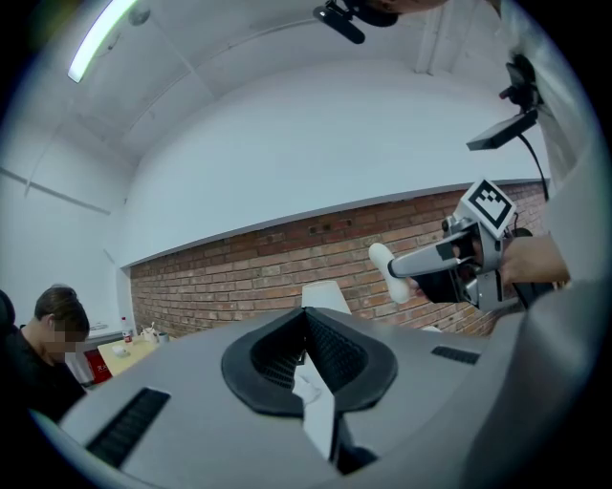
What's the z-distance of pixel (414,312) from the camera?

56.9 centimetres

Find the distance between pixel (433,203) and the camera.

64.0 centimetres

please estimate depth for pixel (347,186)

61.0 centimetres

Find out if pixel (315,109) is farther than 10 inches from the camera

Yes

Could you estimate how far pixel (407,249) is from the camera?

63.4 centimetres

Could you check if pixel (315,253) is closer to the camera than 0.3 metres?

No

